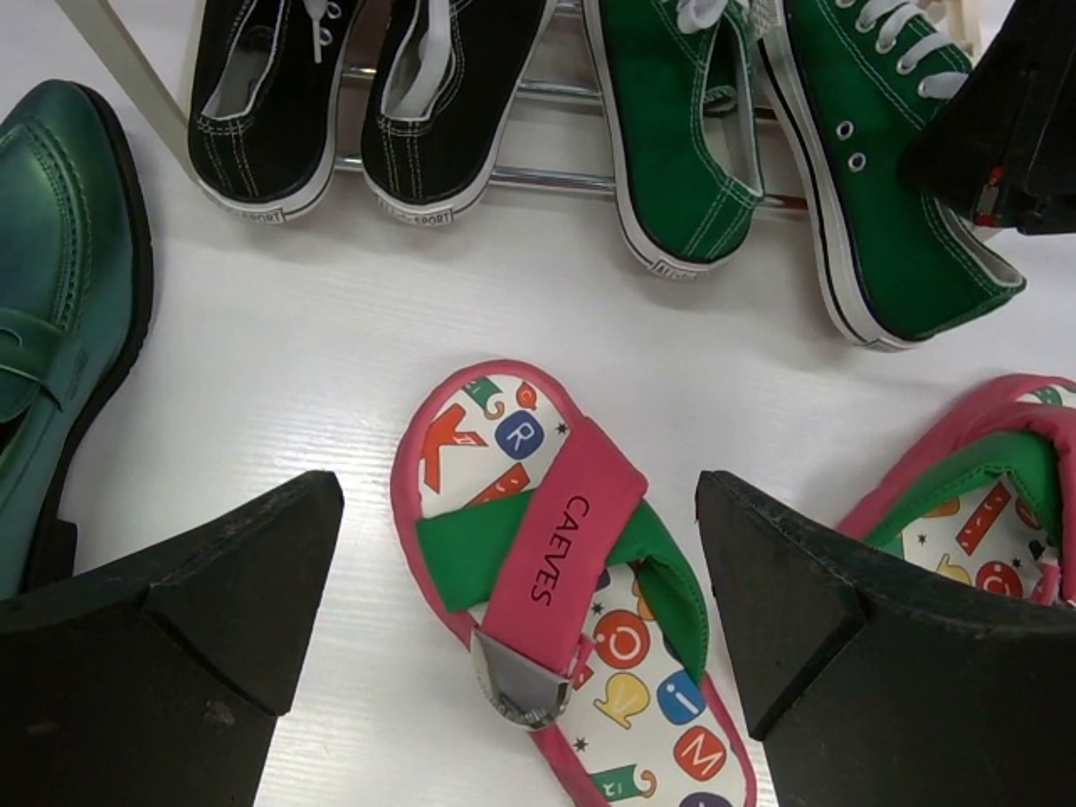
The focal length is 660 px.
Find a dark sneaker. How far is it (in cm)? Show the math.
Pixel: (271, 54)
Endpoints: (193, 88), (335, 115)
Apparent span = √((335 - 193)² + (115 - 88)²) = 145 px
Actual span ≈ 6.1 cm
Distance from the camera = focal length × actual span / apparent span = 660 × 6.1 / 145 = 27.8 cm
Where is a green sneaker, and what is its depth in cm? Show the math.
Pixel: (669, 59)
Endpoints: (612, 141), (753, 130)
Apparent span = √((753 - 612)² + (141 - 130)²) = 141 px
Actual span ≈ 6.9 cm
Distance from the camera = focal length × actual span / apparent span = 660 × 6.9 / 141 = 32.3 cm
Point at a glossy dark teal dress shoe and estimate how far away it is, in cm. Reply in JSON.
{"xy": [76, 256], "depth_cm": 29.9}
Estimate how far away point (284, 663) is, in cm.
12.0
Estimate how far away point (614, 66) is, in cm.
34.5
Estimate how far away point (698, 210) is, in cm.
31.0
